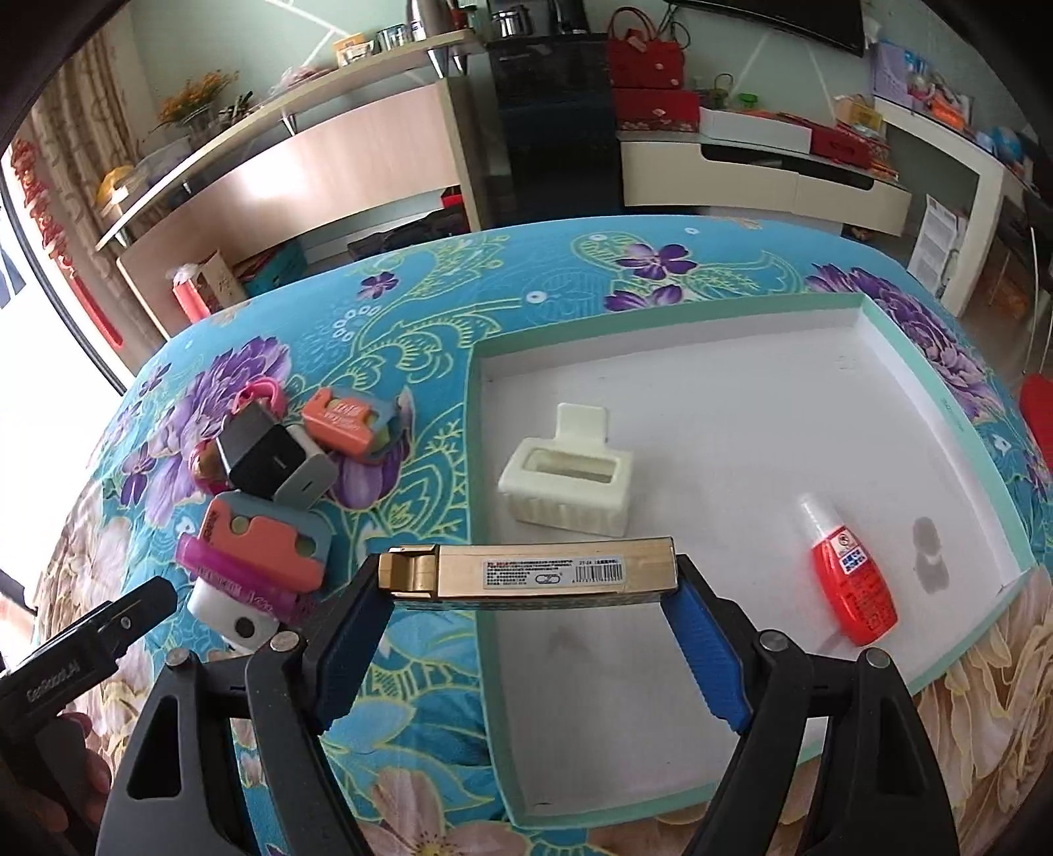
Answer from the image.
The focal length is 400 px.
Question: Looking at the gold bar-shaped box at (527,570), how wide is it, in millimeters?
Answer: 14

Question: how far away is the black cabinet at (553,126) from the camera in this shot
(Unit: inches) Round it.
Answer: 34

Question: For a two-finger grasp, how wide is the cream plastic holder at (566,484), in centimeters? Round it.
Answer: 5

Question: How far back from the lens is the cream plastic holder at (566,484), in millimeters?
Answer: 155

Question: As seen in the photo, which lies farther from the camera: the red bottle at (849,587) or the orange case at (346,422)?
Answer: orange case

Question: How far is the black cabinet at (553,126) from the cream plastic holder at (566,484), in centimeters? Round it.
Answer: 117

